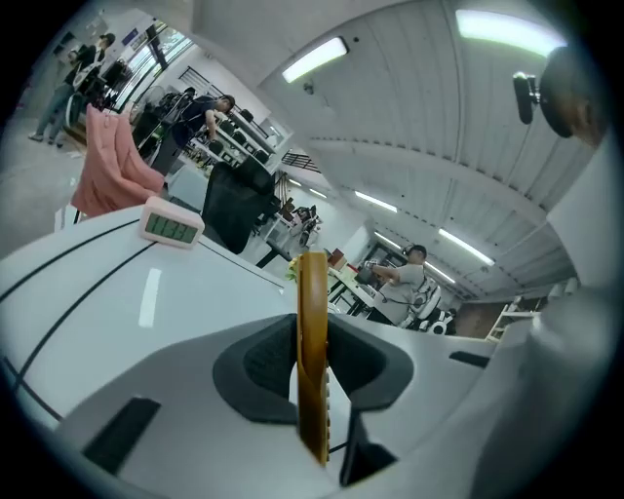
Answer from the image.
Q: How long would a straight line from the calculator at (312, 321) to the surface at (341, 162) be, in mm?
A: 4167 millimeters.
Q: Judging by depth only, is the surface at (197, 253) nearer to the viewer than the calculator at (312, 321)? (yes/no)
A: No.
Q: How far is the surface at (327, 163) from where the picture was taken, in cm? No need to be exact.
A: 404 centimeters.
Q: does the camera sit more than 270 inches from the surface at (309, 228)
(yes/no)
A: No.
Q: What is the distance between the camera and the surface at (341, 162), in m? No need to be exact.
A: 3.51 meters.
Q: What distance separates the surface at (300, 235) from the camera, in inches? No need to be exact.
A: 154 inches.
